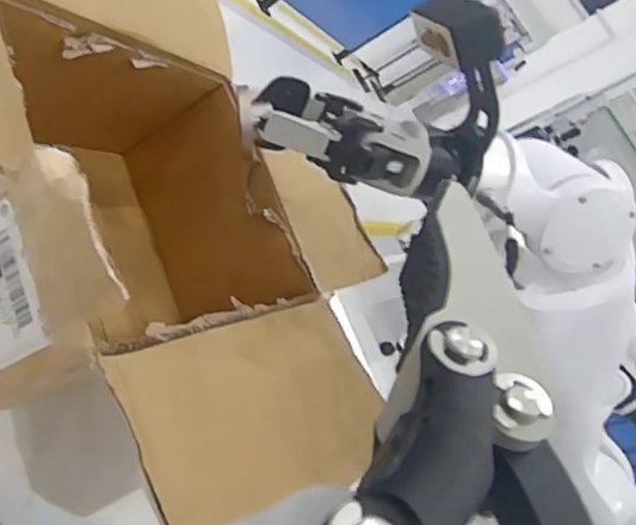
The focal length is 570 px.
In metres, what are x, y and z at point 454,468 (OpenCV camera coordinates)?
(0.016, 0.025, 0.081)

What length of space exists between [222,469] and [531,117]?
5825mm

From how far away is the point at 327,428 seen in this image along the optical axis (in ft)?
1.399

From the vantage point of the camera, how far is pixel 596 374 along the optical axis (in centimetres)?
54.8

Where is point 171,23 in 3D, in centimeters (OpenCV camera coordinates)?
(-12.5, -21.2, 47.4)

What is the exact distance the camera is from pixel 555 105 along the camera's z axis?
5491 millimetres

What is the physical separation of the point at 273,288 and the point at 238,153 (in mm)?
133

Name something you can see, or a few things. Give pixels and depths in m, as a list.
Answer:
- box (103,35): 0.391 m

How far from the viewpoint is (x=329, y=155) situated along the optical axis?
401 mm

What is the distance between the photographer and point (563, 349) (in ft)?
1.743

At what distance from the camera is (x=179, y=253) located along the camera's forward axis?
585mm

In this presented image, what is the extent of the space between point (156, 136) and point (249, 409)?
33.8 centimetres

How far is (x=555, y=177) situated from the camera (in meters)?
0.461

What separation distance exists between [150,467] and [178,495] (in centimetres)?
1.9

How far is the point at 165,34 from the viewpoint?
45.9cm
